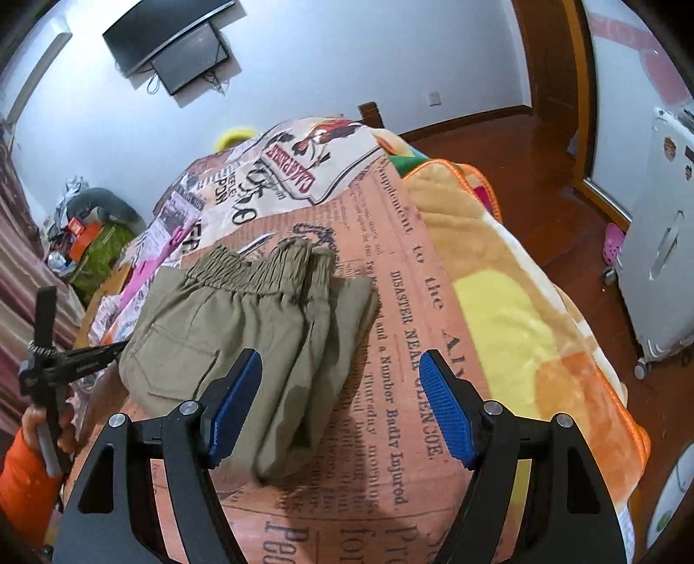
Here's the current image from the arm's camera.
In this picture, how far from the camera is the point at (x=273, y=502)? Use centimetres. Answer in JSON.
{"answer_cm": 11.6}
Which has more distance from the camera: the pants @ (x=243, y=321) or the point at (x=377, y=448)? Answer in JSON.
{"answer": "pants @ (x=243, y=321)"}
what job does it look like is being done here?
folding clothes on a bed
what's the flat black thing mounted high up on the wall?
a tv or monitor screen
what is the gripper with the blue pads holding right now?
nothing, it's open and empty
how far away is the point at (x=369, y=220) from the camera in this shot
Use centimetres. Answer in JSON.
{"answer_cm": 33.4}
